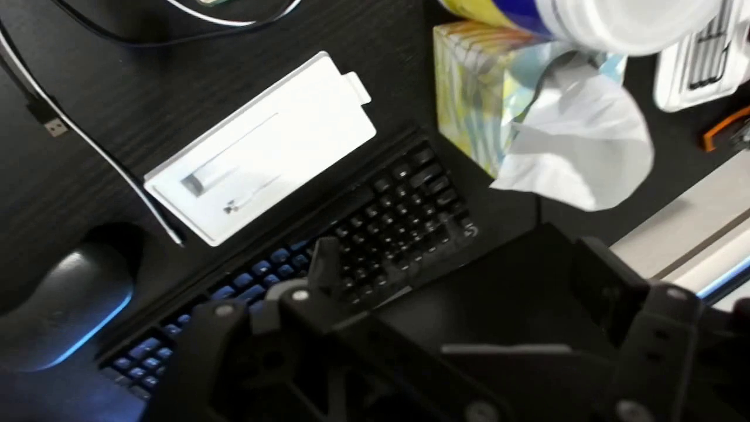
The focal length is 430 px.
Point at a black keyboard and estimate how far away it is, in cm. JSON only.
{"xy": [392, 217], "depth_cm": 47.0}
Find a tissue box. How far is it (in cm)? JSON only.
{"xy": [474, 94], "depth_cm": 37.0}
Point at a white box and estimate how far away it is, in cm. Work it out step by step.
Pixel: (305, 141)
Edges: (175, 214), (354, 88)
Size in the image = √((354 − 175)² + (214 − 88)²) = 219 px
Real size ≈ 21.6 cm
Depth = focal length × real size / size in the image = 430 × 21.6 / 219 = 42.4 cm
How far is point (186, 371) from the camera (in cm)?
8.8
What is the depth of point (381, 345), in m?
0.090
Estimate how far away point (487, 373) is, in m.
0.091
